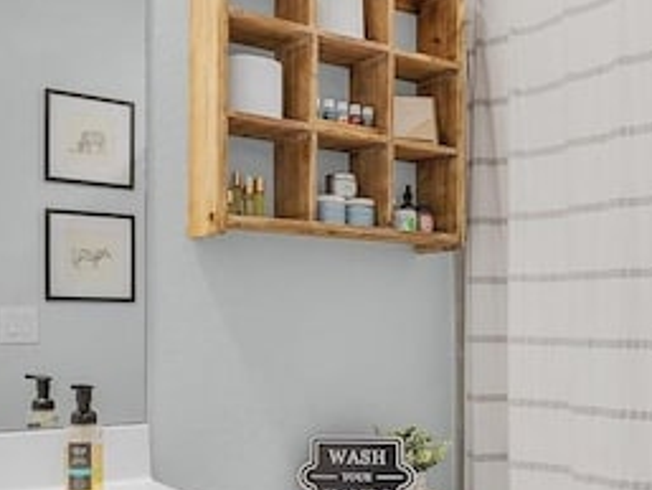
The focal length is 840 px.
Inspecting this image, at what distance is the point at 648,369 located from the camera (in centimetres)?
158

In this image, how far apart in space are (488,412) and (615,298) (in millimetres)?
476

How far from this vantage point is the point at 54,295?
5.13 ft

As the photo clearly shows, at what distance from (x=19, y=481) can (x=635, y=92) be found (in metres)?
1.36

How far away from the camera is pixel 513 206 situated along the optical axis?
192cm

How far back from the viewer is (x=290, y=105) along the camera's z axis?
1.81m

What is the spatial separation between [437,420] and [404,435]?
0.22 m

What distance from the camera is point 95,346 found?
1587 mm

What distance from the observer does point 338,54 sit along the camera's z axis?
6.24 ft

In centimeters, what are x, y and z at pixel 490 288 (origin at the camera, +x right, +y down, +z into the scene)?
(40, 11, 200)

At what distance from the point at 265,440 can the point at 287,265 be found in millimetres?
382

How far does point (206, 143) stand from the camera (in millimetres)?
1668

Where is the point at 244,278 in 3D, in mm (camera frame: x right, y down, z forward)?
(-168, 74, 1786)

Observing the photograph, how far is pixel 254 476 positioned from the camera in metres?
1.76

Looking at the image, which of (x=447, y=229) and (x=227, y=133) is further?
(x=447, y=229)

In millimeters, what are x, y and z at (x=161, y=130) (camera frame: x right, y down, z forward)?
(-321, -219, 1709)

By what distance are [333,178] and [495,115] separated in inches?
17.6

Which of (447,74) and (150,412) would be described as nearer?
(150,412)

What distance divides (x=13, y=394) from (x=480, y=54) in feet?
4.27

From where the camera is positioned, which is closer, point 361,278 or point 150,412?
point 150,412

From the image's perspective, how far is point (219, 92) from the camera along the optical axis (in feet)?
5.41
